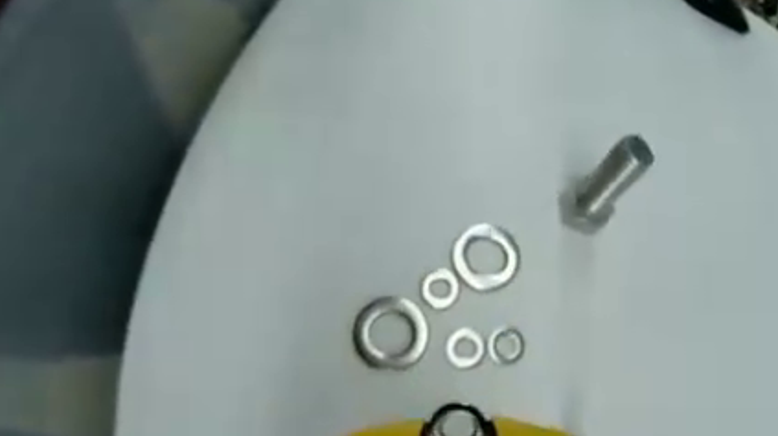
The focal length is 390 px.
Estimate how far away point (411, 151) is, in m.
0.218
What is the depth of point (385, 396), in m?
0.173
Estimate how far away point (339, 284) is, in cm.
18.9
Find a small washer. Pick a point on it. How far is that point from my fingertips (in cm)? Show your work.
Where the fingertips would meet: at (457, 429), depth ≈ 12.5 cm
Small washer: at (401, 306), depth ≈ 18.8 cm
Forward = object depth - fingertip depth = 18.8 - 12.5 = 6.3 cm
Right of the fingertips ≈ -2.5 cm
Down from the fingertips ≈ -3.5 cm
Straight-line distance = sqrt(forward^2 + right^2 + down^2) = sqrt(6.3^2 + (-2.5)^2 + (-3.5)^2) = 7.6 cm
